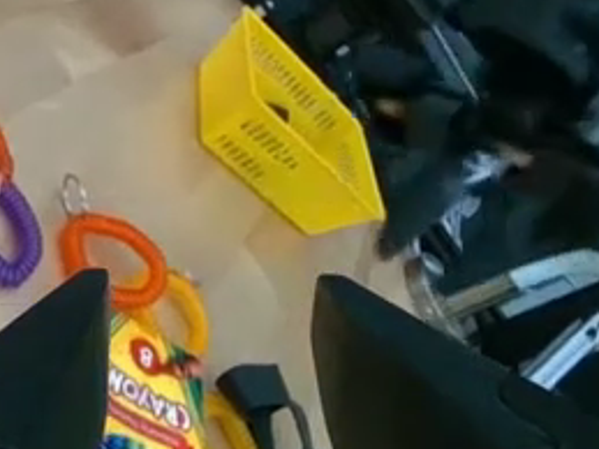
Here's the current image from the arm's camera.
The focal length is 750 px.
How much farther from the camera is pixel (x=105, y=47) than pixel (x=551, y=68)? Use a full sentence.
Relative to the camera, pixel (x=105, y=47) is deeper than pixel (x=551, y=68) by 10.8 cm.
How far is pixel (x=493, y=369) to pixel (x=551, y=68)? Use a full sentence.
The distance separating pixel (x=493, y=369) and pixel (x=551, y=68) is roughly 29.7 cm.
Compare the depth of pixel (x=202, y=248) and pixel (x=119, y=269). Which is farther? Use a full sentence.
Between pixel (x=202, y=248) and pixel (x=119, y=269), the one lying at greater depth is pixel (x=202, y=248).
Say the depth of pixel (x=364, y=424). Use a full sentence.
Seen from the camera, pixel (x=364, y=424) lies at a depth of 9.1 cm.
